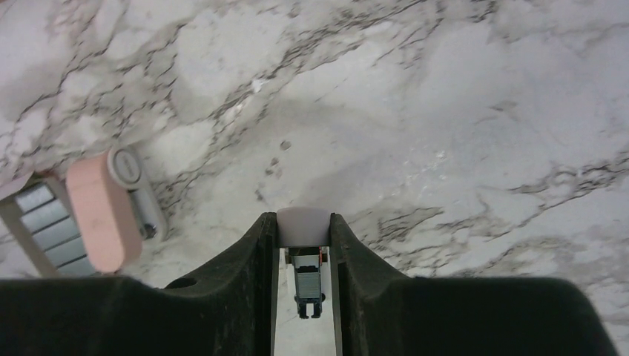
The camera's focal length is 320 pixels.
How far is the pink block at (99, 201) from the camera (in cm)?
17.3
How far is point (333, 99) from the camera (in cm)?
18.0
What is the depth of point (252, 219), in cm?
20.3
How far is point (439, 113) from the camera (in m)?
0.179
